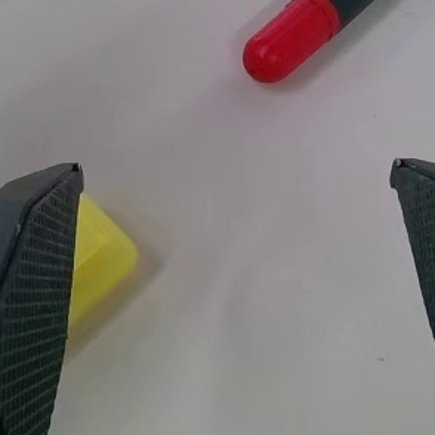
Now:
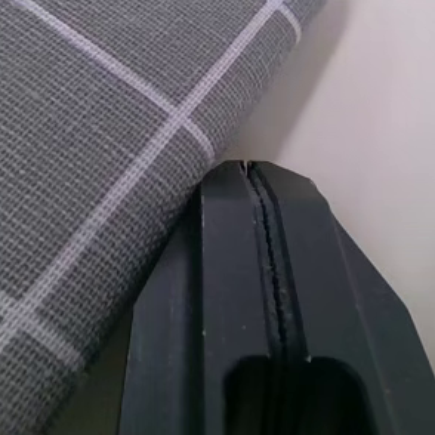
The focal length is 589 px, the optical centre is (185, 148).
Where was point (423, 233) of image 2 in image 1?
out of view
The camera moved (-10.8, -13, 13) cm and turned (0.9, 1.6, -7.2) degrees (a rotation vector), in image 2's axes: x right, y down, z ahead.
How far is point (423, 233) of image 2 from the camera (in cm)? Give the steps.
Same point in image 1: out of view, so can't triangulate
Estimated depth ≈ 10.5 cm
